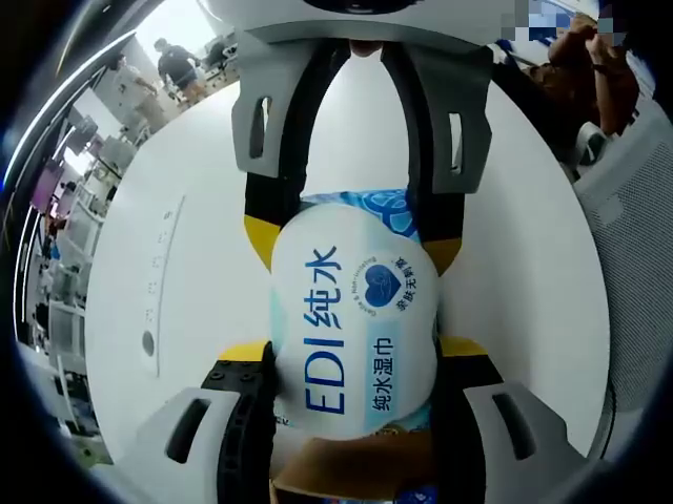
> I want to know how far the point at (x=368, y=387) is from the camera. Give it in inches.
2.9
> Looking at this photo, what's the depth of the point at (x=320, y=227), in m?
0.100
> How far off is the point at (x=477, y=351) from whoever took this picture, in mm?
78
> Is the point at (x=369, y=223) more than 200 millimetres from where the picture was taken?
nope
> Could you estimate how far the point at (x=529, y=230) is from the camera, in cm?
16.5
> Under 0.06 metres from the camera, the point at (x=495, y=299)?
nope
